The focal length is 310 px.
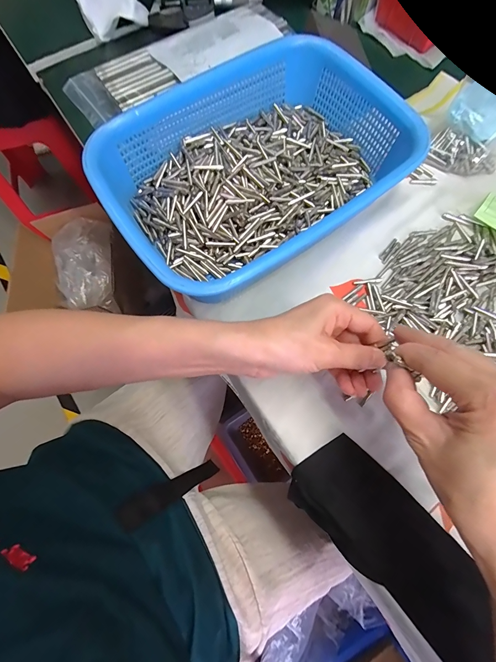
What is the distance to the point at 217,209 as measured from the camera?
30.6 centimetres

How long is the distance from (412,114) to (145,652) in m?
0.472

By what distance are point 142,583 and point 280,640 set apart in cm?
54.9

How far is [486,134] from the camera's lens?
32.8 centimetres

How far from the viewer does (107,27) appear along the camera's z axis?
0.412 m

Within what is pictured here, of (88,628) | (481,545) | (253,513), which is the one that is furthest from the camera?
(253,513)

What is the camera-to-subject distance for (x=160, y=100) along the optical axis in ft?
0.975

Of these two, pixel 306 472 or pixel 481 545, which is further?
pixel 306 472

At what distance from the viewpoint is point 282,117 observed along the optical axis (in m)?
0.361

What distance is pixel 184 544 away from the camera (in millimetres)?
341

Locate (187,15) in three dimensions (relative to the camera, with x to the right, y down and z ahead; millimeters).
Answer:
(-81, -425, 416)

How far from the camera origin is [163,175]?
12.99 inches

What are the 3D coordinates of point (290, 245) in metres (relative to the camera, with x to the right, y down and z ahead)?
(0.034, -0.068, 0.247)

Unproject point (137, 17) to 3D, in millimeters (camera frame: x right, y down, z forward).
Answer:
(-146, -414, 408)

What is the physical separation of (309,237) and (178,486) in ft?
1.116

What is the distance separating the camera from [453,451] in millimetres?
153

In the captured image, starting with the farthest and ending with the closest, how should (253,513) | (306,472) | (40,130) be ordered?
(40,130), (253,513), (306,472)

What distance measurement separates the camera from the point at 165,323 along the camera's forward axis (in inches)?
8.85

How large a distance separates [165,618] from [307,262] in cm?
33.9

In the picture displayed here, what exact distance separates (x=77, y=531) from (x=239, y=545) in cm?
24.8

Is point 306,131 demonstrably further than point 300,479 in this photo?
Yes

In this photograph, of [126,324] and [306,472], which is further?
[306,472]

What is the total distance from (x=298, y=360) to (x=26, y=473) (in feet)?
0.771
